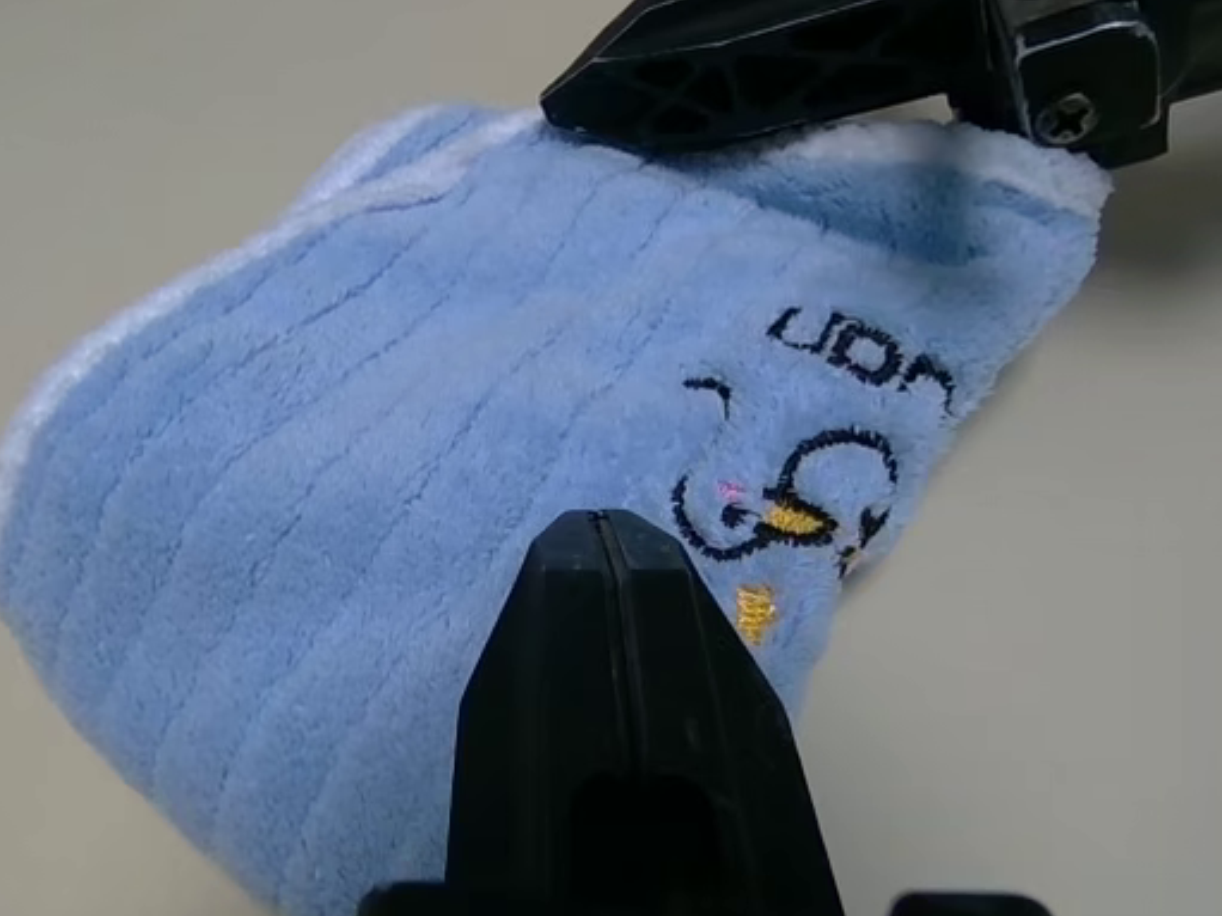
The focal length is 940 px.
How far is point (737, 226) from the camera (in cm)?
16.1
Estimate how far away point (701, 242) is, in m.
0.160
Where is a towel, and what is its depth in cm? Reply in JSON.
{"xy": [264, 505], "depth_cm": 13.0}
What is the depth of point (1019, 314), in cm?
14.6
